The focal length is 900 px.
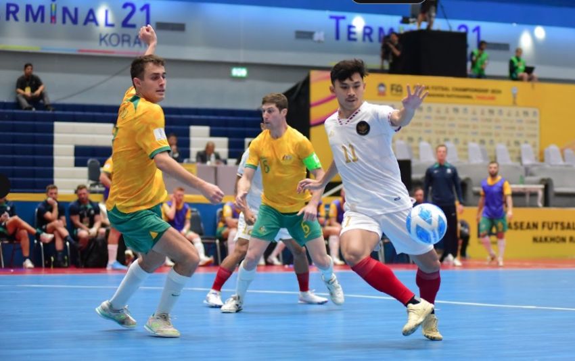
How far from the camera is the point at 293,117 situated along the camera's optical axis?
2434 centimetres

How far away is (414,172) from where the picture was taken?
2384 centimetres

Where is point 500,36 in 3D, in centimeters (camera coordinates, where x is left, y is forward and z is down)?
(-752, 3173, -508)

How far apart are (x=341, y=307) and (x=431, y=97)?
1675 centimetres

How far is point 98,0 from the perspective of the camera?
26.8 meters

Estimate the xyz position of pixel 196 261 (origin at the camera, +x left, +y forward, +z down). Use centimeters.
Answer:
(70, 696, 63)

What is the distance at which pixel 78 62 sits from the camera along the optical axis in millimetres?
26859

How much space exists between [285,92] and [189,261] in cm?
1857

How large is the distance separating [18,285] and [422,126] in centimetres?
1553

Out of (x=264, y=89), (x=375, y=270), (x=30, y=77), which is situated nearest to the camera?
(x=375, y=270)

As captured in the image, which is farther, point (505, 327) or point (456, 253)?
point (456, 253)

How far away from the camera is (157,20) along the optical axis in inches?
1083

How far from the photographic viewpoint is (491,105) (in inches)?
1037

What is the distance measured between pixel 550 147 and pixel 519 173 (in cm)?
224

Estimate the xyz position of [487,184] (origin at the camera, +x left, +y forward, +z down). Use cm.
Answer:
(-423, 1900, 9)

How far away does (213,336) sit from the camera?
693cm

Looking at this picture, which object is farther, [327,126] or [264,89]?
[264,89]

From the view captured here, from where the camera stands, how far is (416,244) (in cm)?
671

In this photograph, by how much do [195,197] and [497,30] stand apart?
56.1 ft

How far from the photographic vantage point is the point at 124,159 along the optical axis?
274 inches

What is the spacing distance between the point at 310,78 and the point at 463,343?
1765 cm

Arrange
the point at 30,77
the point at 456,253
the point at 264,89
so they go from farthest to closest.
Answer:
the point at 264,89 → the point at 30,77 → the point at 456,253

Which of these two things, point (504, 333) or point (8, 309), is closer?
point (504, 333)
